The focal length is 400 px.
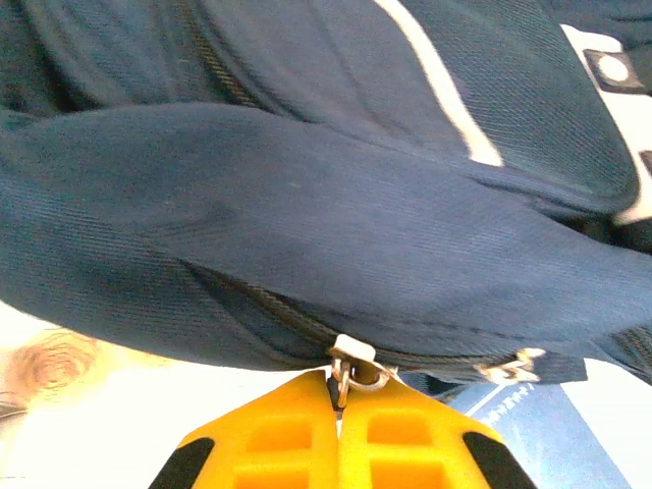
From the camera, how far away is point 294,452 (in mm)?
61

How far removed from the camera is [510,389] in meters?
0.199

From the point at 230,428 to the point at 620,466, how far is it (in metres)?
0.238

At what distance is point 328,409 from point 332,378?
0.013m

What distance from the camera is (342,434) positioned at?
0.211ft

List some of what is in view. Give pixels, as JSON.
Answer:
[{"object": "student bag", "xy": [336, 234]}]

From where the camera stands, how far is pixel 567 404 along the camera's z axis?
20.9 cm

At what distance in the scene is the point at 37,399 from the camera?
0.539ft

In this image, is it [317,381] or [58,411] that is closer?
[317,381]

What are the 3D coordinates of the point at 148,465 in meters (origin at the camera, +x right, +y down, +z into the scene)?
(-0.077, 0.093, 0.166)

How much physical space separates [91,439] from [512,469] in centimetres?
17.4

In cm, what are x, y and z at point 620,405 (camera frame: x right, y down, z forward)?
(16.2, 8.9, 21.8)

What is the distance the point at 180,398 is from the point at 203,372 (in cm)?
1.4

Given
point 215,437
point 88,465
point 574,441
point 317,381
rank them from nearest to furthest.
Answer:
point 215,437 < point 317,381 < point 88,465 < point 574,441

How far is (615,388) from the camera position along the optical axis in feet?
0.723

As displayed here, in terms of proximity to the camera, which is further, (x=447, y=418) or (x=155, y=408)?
(x=155, y=408)

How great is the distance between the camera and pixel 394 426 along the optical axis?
0.071 meters

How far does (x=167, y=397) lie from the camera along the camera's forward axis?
0.572 ft
